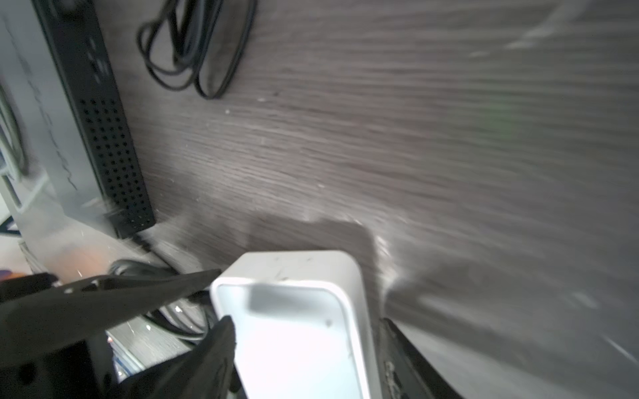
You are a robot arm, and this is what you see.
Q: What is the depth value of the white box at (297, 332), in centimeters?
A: 9.6
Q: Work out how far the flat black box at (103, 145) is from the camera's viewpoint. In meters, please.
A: 0.143
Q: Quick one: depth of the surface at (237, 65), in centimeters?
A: 9.8
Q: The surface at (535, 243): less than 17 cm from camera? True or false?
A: true
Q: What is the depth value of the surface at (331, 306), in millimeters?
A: 85
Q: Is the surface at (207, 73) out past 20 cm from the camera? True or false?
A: false
